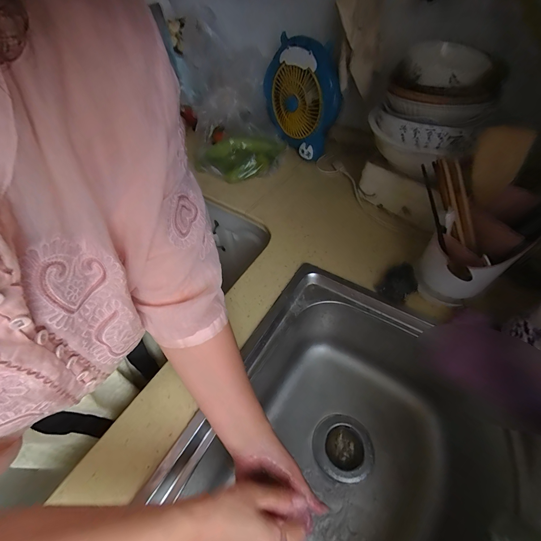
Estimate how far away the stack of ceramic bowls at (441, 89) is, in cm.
52.3
